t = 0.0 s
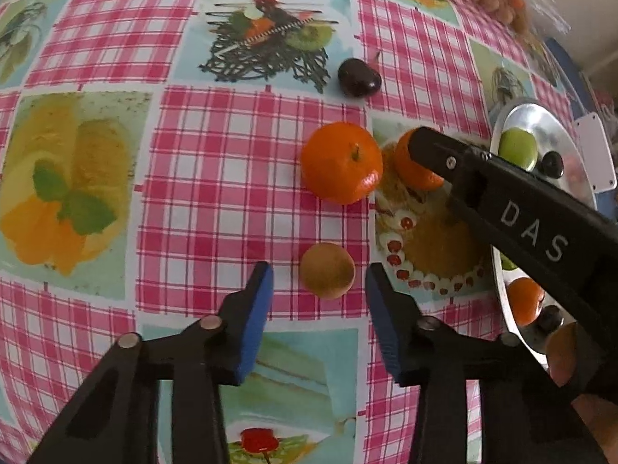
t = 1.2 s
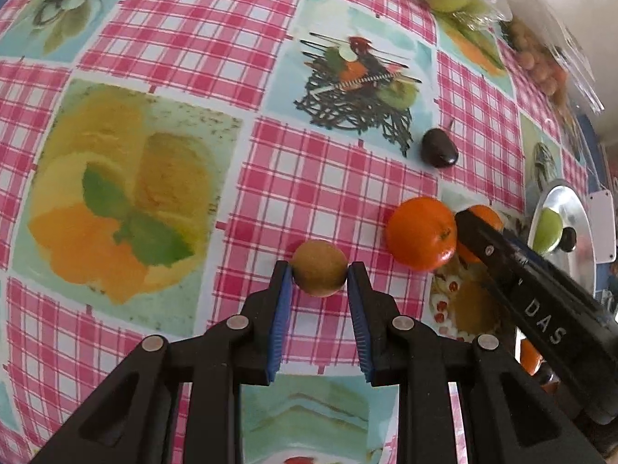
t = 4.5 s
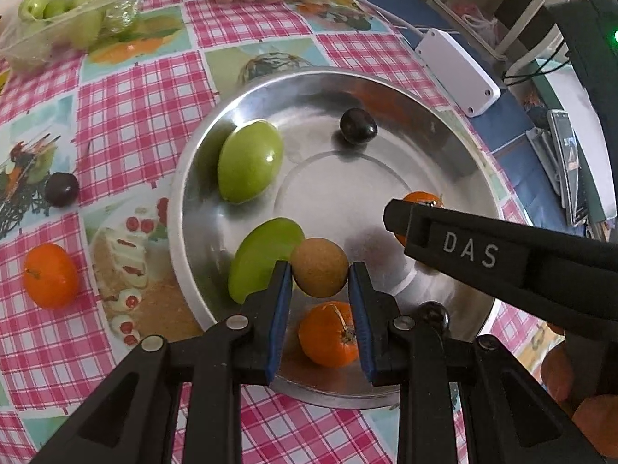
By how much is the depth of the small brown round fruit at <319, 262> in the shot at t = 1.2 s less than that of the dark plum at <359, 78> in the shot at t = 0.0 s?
3.6cm
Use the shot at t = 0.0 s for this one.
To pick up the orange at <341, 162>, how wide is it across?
3.9cm
